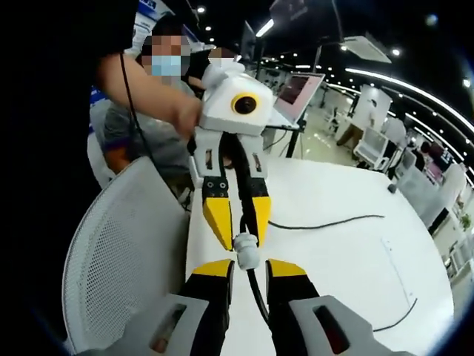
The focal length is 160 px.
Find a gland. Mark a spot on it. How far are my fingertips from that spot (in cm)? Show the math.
Where the fingertips would meet: pixel (247, 255), depth ≈ 12.5 cm
Gland: pixel (248, 253), depth ≈ 12.4 cm
Forward = object depth − fingertip depth = 12.4 − 12.5 = -0.1 cm
Right of the fingertips ≈ 0.0 cm
Down from the fingertips ≈ -0.3 cm
Straight-line distance = √(forward² + right² + down²) = √((-0.1)² + 0.0² + (-0.3)²) = 0.3 cm
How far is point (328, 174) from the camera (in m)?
0.61
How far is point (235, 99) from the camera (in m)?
0.14
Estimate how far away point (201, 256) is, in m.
0.28
